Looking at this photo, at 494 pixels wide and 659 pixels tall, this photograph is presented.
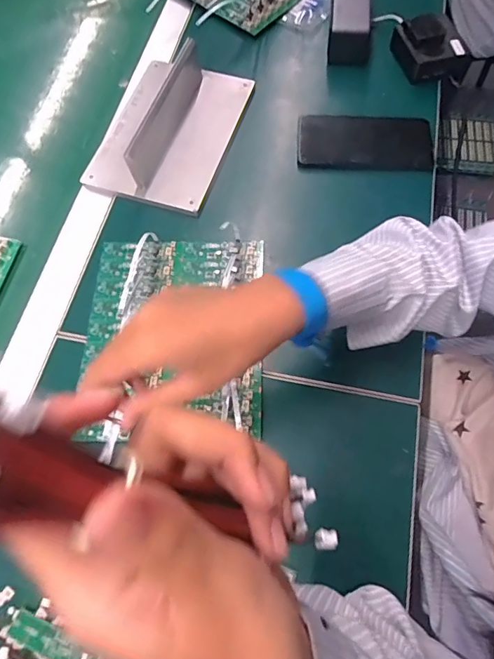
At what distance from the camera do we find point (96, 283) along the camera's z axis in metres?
0.463

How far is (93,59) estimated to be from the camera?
56.9 cm

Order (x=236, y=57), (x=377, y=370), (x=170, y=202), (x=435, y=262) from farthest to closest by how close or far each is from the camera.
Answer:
1. (x=236, y=57)
2. (x=170, y=202)
3. (x=377, y=370)
4. (x=435, y=262)

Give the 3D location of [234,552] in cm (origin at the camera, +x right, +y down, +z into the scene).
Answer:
(-0.3, 6.4, 14.1)

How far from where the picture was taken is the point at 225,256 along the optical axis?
0.460m

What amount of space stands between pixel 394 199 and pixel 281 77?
213 millimetres

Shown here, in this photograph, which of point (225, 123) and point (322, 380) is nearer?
point (322, 380)

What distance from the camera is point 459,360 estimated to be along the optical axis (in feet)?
1.814

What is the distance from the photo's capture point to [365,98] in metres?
0.508

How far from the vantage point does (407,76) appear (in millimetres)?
509

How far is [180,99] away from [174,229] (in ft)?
0.515

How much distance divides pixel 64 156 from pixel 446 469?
0.556m

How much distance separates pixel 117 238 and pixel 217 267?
119mm

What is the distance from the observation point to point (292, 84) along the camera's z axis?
1.707ft

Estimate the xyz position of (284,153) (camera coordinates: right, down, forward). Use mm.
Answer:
(43, -204, 500)

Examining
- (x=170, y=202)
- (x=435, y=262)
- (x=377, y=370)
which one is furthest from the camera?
(x=170, y=202)

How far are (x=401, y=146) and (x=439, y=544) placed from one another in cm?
39.4

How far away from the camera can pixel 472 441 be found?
50.3 centimetres

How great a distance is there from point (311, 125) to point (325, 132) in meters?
0.019

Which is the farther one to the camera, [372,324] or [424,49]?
[424,49]

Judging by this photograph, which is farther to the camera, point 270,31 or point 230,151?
point 270,31

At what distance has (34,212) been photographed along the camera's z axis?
50.5 centimetres

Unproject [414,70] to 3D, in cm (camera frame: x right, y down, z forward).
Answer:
(20.0, -31.1, 49.9)
